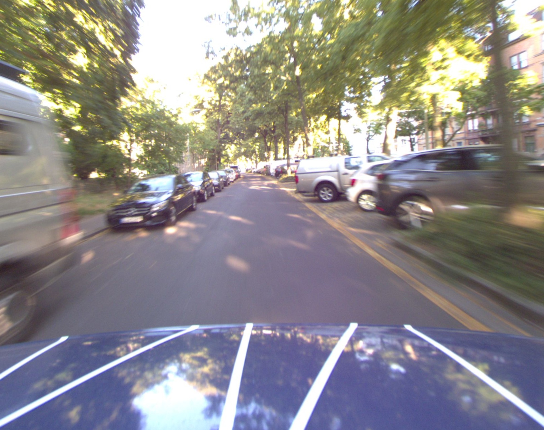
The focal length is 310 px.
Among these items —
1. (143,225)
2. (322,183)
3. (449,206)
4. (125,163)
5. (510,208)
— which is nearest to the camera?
(510,208)

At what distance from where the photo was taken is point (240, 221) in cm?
950

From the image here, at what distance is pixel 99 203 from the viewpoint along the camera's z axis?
1316 centimetres

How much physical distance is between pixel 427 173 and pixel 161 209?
631 cm

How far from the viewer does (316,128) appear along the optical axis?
47380mm

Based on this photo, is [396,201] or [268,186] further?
[268,186]

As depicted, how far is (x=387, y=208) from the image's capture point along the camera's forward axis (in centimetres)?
653

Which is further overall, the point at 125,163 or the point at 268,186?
the point at 268,186

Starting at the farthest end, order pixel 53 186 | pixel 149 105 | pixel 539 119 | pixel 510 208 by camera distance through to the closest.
1. pixel 539 119
2. pixel 149 105
3. pixel 510 208
4. pixel 53 186

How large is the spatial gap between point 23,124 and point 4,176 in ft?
2.25

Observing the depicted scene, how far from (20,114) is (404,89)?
8.62 metres

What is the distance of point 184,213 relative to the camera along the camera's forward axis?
34.7 ft

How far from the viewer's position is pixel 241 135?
2176 inches

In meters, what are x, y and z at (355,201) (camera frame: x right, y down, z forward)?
(2.43, -0.46, 9.32)

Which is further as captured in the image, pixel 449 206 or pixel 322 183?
pixel 322 183

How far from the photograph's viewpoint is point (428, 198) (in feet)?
20.2

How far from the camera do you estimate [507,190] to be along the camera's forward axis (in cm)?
389

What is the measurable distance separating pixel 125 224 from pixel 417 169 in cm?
687

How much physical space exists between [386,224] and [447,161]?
7.72 ft

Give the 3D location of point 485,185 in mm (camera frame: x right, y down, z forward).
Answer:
(3781, -560, 5775)

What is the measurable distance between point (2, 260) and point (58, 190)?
1074mm

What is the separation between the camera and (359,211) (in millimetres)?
10156

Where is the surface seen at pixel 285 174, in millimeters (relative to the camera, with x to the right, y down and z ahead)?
(1121, -3796, 28227)
